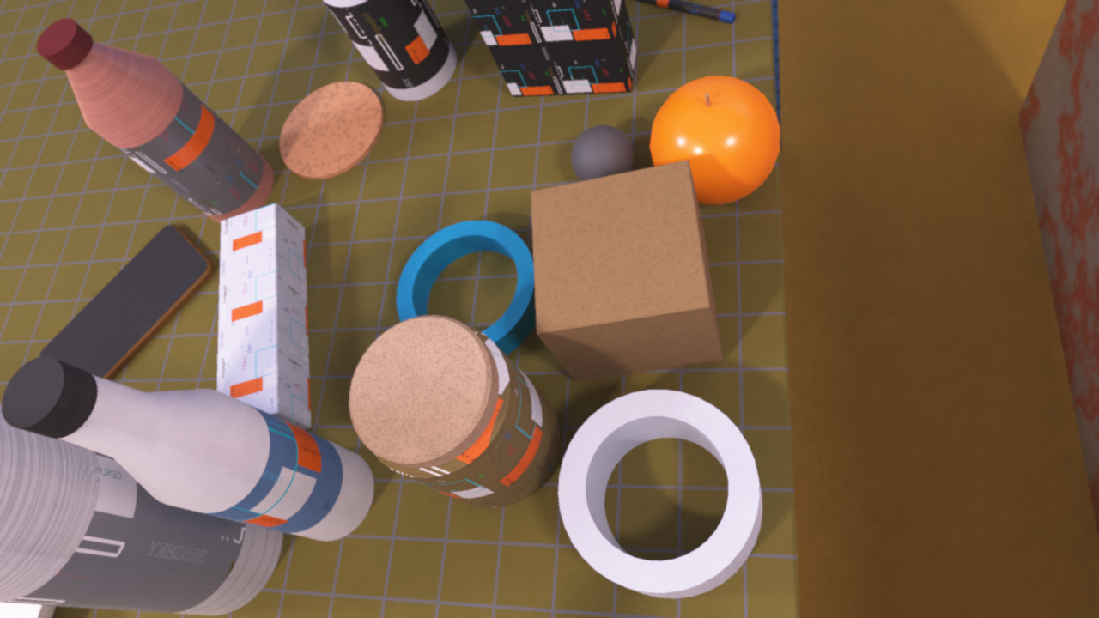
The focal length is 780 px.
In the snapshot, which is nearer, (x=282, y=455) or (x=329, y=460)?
(x=282, y=455)

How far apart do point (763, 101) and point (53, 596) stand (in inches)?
18.33

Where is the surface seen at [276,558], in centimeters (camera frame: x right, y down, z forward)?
(-17.8, 16.3, 50.5)

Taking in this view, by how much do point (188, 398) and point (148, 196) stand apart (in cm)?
37.5

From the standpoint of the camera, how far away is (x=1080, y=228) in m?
0.924

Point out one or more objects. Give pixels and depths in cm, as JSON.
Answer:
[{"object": "box", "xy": [624, 274], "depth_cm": 42.1}]

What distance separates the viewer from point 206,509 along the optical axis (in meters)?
0.393

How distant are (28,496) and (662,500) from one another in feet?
1.040

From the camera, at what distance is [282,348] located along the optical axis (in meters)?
0.531

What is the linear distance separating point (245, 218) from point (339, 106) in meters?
0.134

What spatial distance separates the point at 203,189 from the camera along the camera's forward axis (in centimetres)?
59.2

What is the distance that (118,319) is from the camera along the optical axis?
0.619 m

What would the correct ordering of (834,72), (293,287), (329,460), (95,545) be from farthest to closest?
(834,72), (293,287), (329,460), (95,545)

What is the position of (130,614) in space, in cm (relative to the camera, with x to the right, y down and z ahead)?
(-28.2, 20.6, 52.1)

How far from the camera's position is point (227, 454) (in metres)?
0.379

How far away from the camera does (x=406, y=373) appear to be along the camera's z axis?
1.289 feet

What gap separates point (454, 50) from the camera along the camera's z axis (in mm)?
642

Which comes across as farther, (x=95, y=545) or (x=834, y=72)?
(x=834, y=72)
